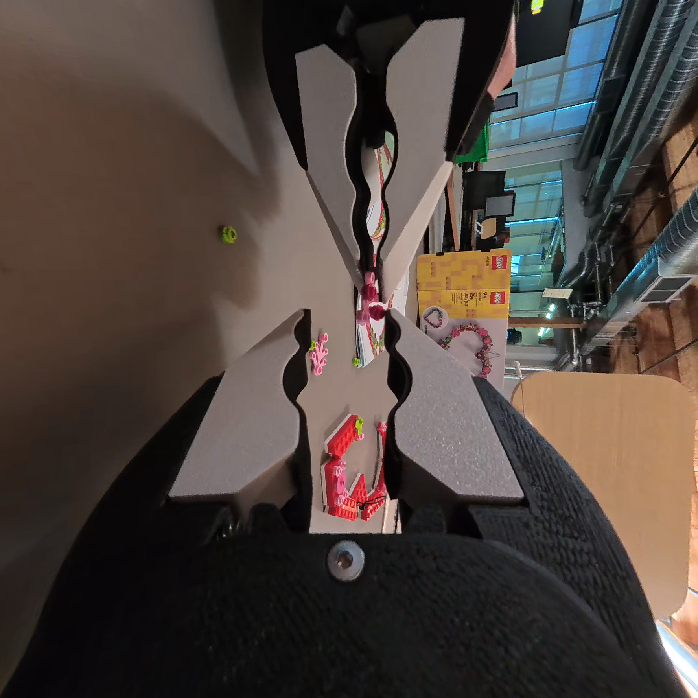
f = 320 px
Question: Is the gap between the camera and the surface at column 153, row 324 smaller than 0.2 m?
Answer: Yes

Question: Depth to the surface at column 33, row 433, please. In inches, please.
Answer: 3.4 in

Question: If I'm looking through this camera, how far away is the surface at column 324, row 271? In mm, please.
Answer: 235 mm

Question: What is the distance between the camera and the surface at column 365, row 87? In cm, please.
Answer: 12.2 cm

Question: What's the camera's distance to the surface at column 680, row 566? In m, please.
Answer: 0.448 m

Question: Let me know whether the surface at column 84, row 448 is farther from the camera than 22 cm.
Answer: No

